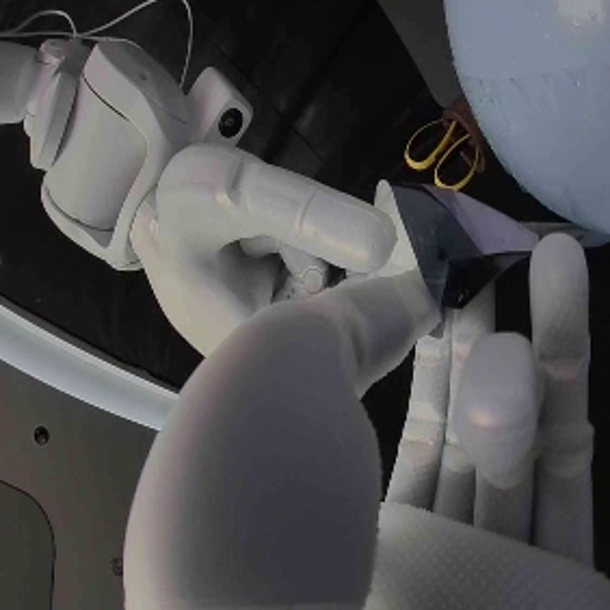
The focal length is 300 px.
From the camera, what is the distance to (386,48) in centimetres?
92.5

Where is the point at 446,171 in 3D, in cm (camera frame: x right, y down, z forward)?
(17.5, -14.6, 34.2)

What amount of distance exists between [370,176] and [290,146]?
0.327 meters

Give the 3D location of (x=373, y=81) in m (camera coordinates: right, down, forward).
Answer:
(0.218, -0.681, 0.986)

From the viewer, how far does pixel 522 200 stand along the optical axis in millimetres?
267

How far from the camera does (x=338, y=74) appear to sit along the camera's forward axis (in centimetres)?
97.1

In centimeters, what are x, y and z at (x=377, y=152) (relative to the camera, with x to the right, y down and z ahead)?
(27.3, -50.7, 113.4)

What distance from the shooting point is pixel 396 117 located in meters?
1.063

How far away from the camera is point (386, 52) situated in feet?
3.058

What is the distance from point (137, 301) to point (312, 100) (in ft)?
3.201

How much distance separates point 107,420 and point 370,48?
5.358ft

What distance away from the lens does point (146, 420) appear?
132.6cm

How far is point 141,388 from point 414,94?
5.349ft

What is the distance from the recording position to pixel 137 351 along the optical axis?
1.365 meters

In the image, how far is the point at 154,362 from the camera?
141.6 centimetres

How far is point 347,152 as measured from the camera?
112.5 centimetres
